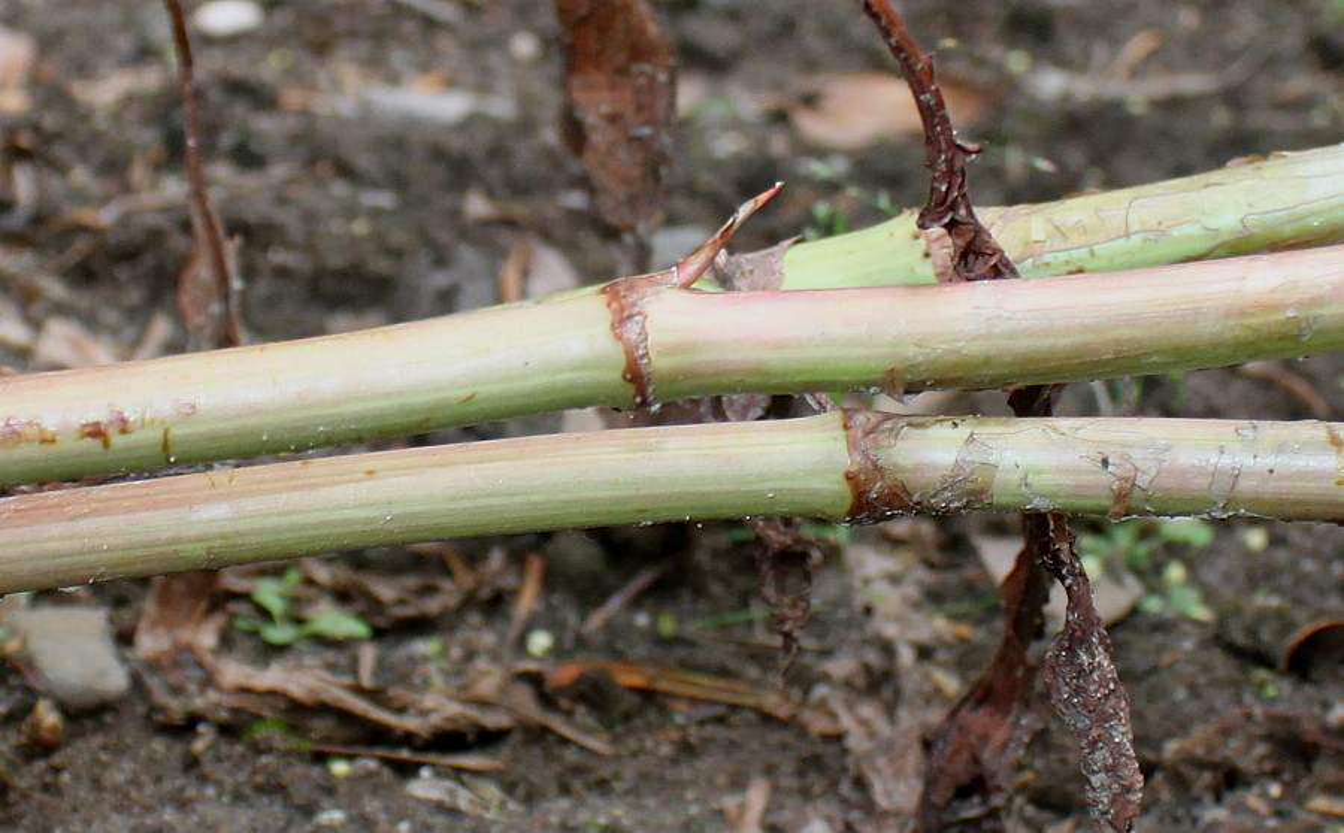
the green sprout located at [290, 624] overall length: 2.0 cm
est. length of the dried leaf located at [357, 702]: 4.7 cm
estimated width of the green sprout located at [290, 624]: 1.1 cm
larger camera distance the dried leaf located at [357, 702] or the fallen dried leaf fragment located at [868, 109]: The fallen dried leaf fragment
